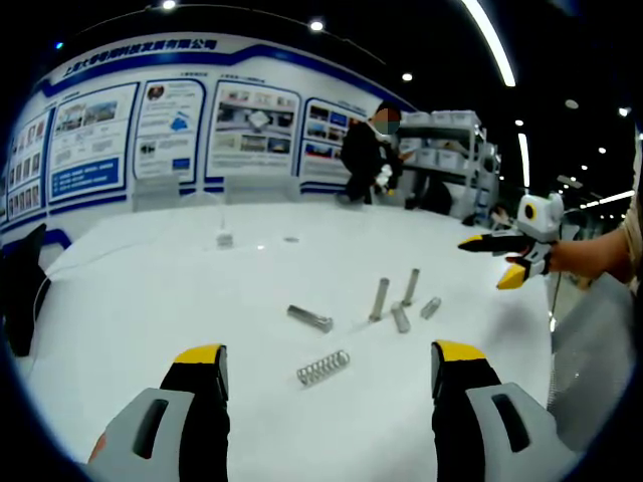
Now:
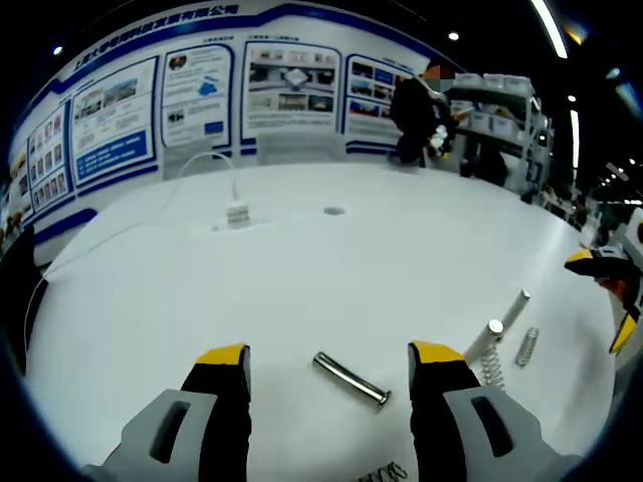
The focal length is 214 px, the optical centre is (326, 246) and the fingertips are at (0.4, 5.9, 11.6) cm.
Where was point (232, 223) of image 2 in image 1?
[218, 247]
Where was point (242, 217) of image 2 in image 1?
[227, 242]
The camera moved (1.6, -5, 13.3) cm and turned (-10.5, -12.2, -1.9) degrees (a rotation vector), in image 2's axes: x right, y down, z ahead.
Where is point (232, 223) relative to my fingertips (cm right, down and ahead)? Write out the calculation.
Same point in image 1: (218, 247)
Lens distortion: too large to triangulate
Depth by eye ≈ 29.8 cm
Right of the camera ≈ -14.1 cm
Down from the camera ≈ -3.4 cm
From the fingertips = (right, down, depth) - fingertips = (-14.1, -3.4, 29.8) - (0.4, 5.9, 11.6) = (-14.5, -9.3, 18.2) cm
If I closed now, would that point be between the fingertips? no
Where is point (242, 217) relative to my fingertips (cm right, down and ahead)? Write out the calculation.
Same point in image 1: (227, 242)
Lens distortion: too large to triangulate
Depth by eye ≈ 30.1 cm
Right of the camera ≈ -12.5 cm
Down from the camera ≈ -4.3 cm
From the fingertips = (right, down, depth) - fingertips = (-12.5, -4.3, 30.1) - (0.4, 5.9, 11.6) = (-12.9, -10.2, 18.5) cm
If I closed now, would that point be between the fingertips? no
